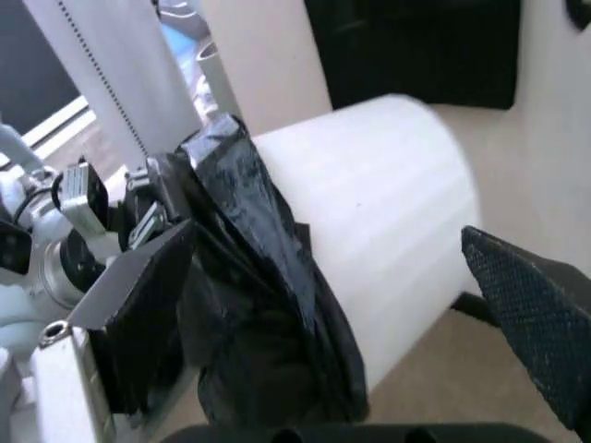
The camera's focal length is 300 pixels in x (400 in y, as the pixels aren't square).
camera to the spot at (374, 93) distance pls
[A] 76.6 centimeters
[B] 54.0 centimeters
B
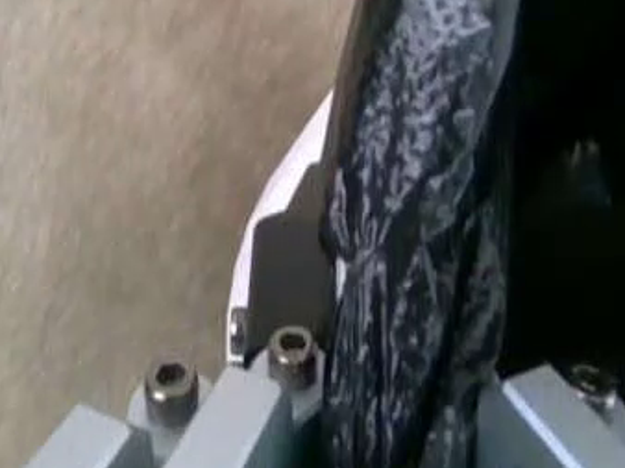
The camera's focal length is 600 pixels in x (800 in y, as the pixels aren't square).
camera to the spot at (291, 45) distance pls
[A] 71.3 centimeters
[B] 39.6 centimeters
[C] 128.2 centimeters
B
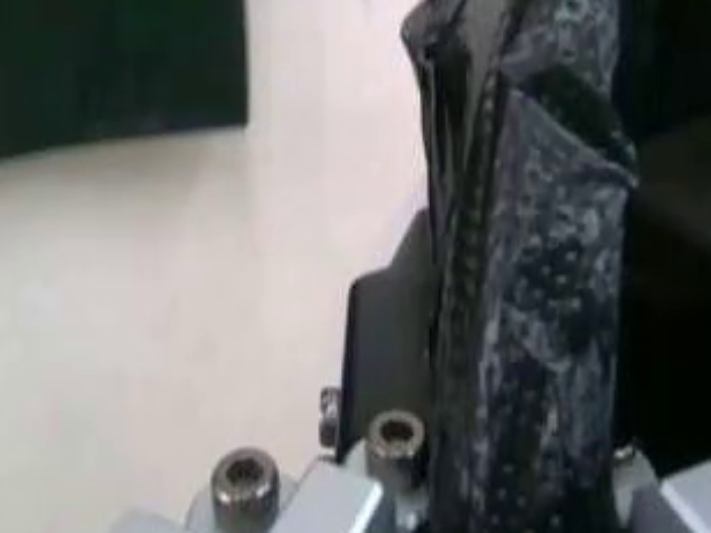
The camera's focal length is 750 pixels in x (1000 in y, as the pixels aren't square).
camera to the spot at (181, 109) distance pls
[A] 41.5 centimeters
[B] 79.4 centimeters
A
